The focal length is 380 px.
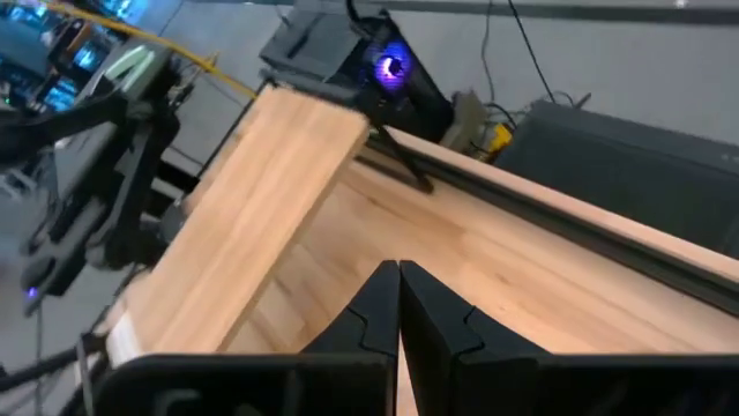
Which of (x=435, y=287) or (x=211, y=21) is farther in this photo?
(x=211, y=21)

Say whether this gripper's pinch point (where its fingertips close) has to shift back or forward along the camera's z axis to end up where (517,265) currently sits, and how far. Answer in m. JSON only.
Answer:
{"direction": "forward", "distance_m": 0.281}

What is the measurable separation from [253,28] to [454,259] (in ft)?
9.443

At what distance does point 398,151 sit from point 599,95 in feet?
3.686

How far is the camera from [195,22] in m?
3.543

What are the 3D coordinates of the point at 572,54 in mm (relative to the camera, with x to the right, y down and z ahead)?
(780, -589, 1411)

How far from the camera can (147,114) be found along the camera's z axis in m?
0.694

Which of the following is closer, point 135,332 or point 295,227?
point 295,227

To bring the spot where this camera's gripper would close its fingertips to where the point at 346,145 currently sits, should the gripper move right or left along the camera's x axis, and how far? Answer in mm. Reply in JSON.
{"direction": "left", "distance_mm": 32}

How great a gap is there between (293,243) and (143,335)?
25.0cm

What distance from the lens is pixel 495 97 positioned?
60.25 inches

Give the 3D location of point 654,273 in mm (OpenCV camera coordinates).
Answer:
(247, 55, 319)

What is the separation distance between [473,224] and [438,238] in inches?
1.83

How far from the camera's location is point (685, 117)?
110.0cm

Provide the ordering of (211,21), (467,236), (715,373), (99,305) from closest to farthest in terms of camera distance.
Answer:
(715,373) < (467,236) < (99,305) < (211,21)

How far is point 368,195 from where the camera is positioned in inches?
21.81

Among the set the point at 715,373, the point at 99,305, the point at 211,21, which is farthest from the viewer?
the point at 211,21

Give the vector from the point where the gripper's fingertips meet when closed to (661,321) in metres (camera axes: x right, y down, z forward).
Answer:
(0.232, 0.074, 0.196)

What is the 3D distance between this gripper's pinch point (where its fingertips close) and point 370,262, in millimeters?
394

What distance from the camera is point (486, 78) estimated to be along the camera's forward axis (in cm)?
160.4

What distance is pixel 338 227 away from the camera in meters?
0.563

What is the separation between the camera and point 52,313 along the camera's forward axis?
9.396ft

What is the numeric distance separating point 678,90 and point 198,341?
145.4 cm

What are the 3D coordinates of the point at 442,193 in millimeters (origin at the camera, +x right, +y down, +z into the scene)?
(97, -21, 482)

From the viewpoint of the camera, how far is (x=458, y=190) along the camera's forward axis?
18.45 inches

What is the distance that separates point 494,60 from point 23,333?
3858 millimetres

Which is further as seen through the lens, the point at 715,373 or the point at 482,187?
the point at 482,187
